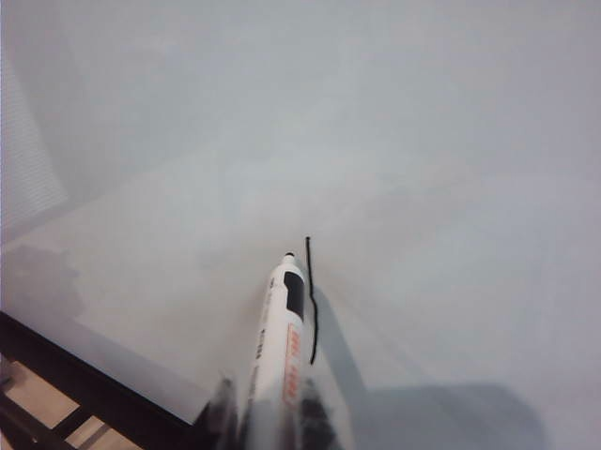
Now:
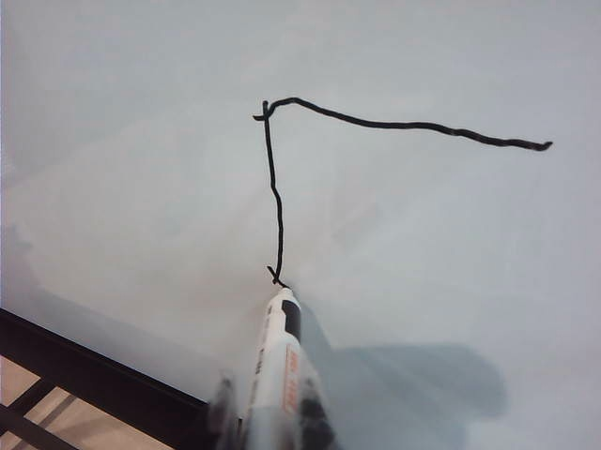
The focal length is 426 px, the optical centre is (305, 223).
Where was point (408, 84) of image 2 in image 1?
[417, 245]
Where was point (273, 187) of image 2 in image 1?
[311, 295]
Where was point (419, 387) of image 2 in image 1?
out of view
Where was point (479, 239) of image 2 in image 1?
[476, 361]
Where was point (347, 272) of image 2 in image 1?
[370, 369]
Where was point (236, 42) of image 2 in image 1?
[288, 194]
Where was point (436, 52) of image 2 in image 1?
[437, 228]
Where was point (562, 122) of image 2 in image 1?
[533, 290]
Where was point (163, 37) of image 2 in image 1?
[233, 181]
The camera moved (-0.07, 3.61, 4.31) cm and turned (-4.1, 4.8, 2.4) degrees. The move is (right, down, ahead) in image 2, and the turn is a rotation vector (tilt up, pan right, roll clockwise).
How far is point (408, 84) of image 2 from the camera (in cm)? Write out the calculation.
Same point in image 1: (417, 245)
Lens distortion: small
Corrected for the turn = (417, 245) rotated by (4.1, -4.8, -2.4) degrees = (380, 210)
Parallax in y = 210 - 84 = 126 px
Pixels from centre = 210 - 223 = -13 px
Depth = (focal length · move down - pixels from centre · move ahead) / parallax = (426 · 3.61 - (-13) · 4.31) / 126 = (1537.86 - (-56.03)) / 126 = 1593.89 / 126 = 12.6 cm
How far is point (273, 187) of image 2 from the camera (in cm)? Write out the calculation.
Same point in image 1: (311, 295)
Lens distortion: small
Corrected for the turn = (311, 295) rotated by (4.1, -4.8, -2.4) degrees = (278, 265)
Parallax in y = 265 - 187 = 78 px
Pixels from centre = 265 - 223 = 42 px
Depth = (focal length · move down - pixels from centre · move ahead) / parallax = (426 · 3.61 - 42 · 4.31) / 78 = (1537.86 - 181.02) / 78 = 1356.84 / 78 = 17.4 cm
